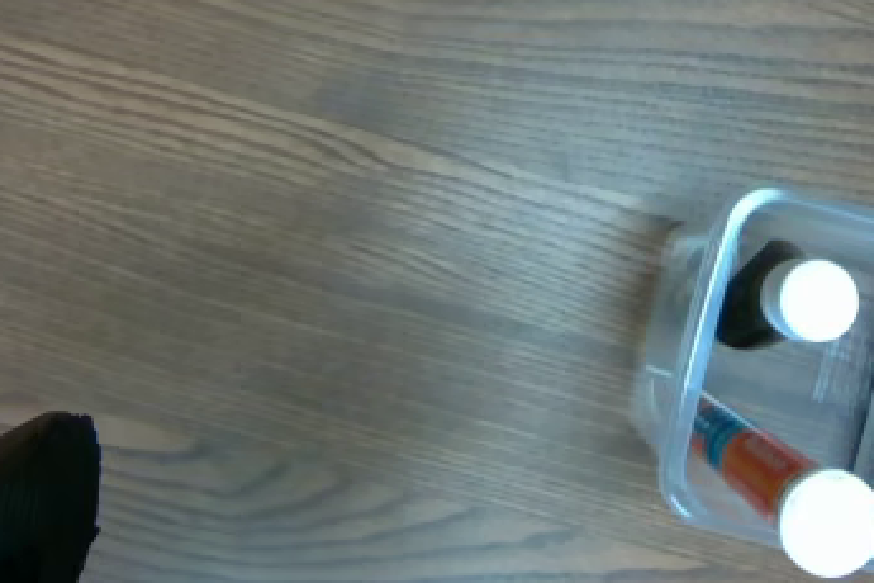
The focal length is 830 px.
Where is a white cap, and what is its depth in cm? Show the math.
Pixel: (829, 500)
Edges: (829, 470), (829, 576)
Apparent span = 576 - 470 = 106 px
Real span ≈ 3.4 cm
Depth = focal length * real span / apparent span = 830 * 3.4 / 106 = 26.6 cm
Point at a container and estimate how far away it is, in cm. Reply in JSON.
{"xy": [801, 386], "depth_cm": 41.1}
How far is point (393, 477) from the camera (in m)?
0.392
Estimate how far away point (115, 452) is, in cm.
38.2
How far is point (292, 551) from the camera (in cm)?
38.6
